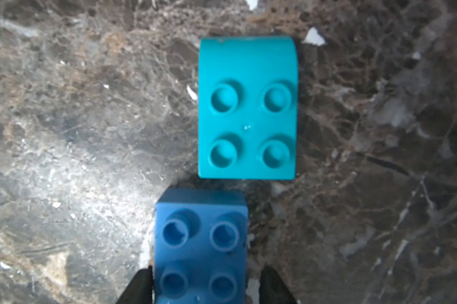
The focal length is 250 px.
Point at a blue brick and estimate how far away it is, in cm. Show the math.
Pixel: (201, 219)
Opposite edges: (154, 271), (245, 274)
Size in pixels = sqrt((245 - 154)^2 + (274 - 271)^2) = 91 px
True size ≈ 3.1 cm
Depth = focal length * true size / size in pixels = 250 * 3.1 / 91 = 8.5 cm
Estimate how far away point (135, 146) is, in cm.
10.4
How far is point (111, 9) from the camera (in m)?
0.101
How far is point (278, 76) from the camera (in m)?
0.080
